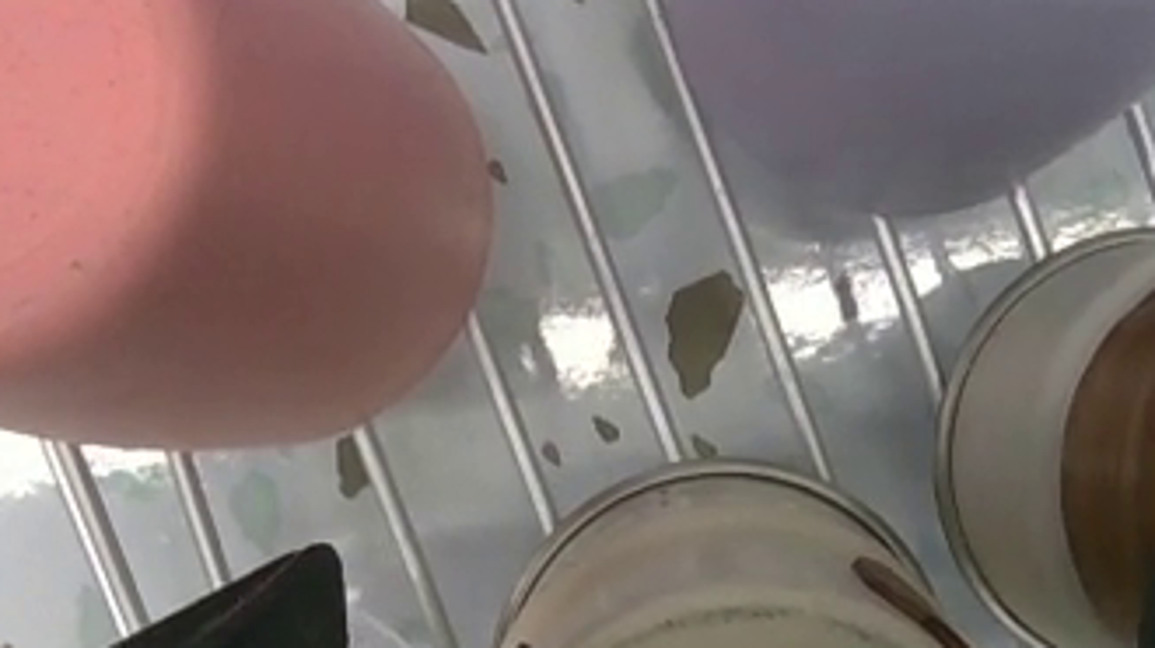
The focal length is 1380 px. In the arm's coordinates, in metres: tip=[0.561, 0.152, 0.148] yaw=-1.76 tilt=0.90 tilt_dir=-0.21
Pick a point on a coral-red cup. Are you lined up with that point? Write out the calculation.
Coral-red cup: pixel (5, 117)
Spot straight below the gripper: (739, 586)
Gap right in the image ≈ -0.065 m
Gap up in the image ≈ 0.043 m
Image right, in the arm's axes = (cos(yaw), sin(yaw)) = (cos(-1.76), sin(-1.76)) = (-0.188, -0.982)
Image up, in the arm's axes = (-sin(yaw), cos(yaw)) = (0.982, -0.188)
Move = gap right * image right + gap up * image up = -0.065 * (-0.188, -0.982) + 0.043 * (0.982, -0.188) = (0.054, 0.056) m
Target = tip + move = (0.561, 0.152) + (0.054, 0.056) = (0.615, 0.208) m
Length of the move = sqrt(0.054^2 + 0.056^2) = 0.078 m
Lined up (within 0.02 m)? 0.078 >= 0.02, so no
